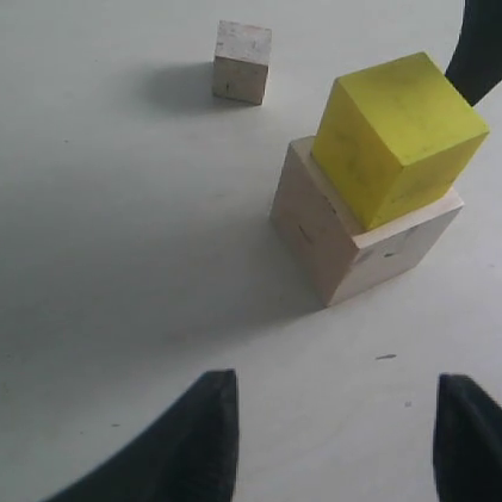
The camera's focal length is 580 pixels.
Operator: To center the smallest pale cube @ x=242, y=47 on the gripper's axis, what sideways and vertical motion is required in millimetres?
Robot: left by 70 millimeters, then up by 66 millimeters
Operator: How far forward along the approach axis does the smallest pale cube @ x=242, y=47 sit relative to the gripper's fingertips in millimetres?
Robot: around 352 millimeters
Operator: Would the tool's pointing direction hit within 20 millimeters of the yellow cube @ x=400, y=134? Reply YES or NO.
Robot: NO
Operator: Give the along-axis distance from the fingertip plane to the yellow cube @ x=400, y=134. (in millimetres)
Robot: around 183 millimeters
